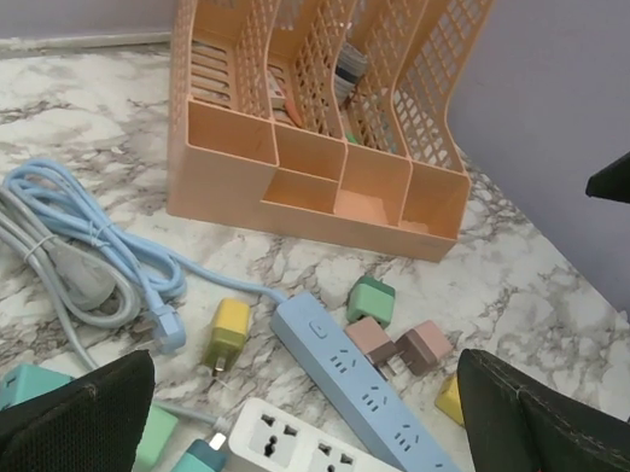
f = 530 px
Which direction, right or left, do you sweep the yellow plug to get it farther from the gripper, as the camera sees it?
left

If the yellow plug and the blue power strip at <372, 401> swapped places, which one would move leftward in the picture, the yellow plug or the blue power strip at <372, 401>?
the blue power strip

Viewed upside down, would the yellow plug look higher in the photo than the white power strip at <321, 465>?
no

